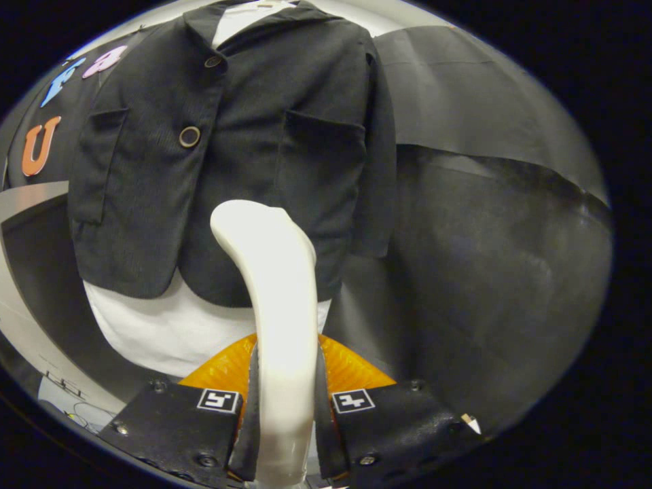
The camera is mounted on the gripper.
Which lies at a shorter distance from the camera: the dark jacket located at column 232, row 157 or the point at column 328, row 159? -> Closer: the dark jacket located at column 232, row 157
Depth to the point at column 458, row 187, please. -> The camera is 389 millimeters from the point at column 458, row 187.
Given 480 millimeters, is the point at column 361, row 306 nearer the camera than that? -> nope
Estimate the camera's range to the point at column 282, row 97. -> Maybe 167 millimeters.
